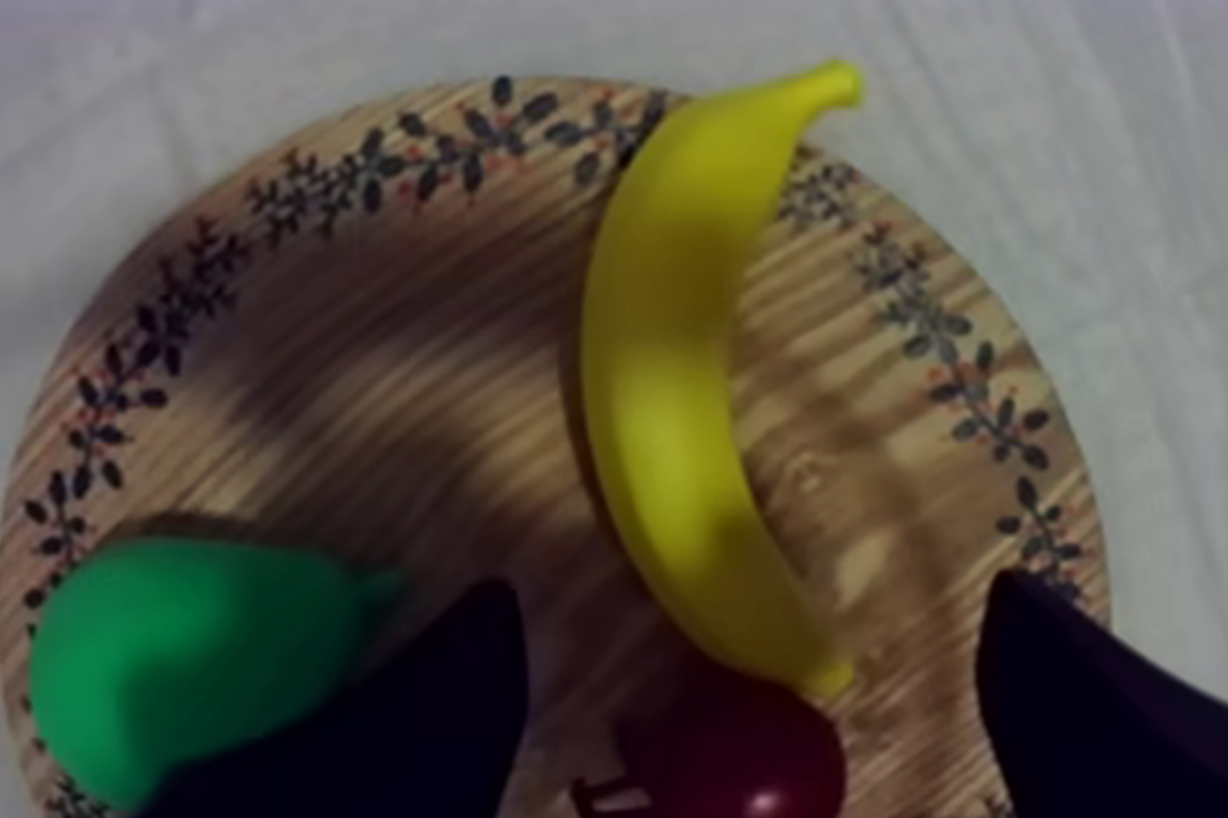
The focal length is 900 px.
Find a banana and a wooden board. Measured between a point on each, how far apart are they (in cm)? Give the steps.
Banana: at (696, 197), depth: about 18.9 cm
Wooden board: at (302, 395), depth: about 20.2 cm
Gap in the image plane: about 10.7 cm
Depth gap = 20.2 - 18.9 = 1.3 cm
Distance = sqrt(gap in the image plane^2 + depth gap^2) = sqrt(10.7^2 + 1.3^2) = 10.8 cm
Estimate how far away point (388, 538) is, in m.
0.213
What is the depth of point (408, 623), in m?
0.217
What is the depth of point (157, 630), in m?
0.148
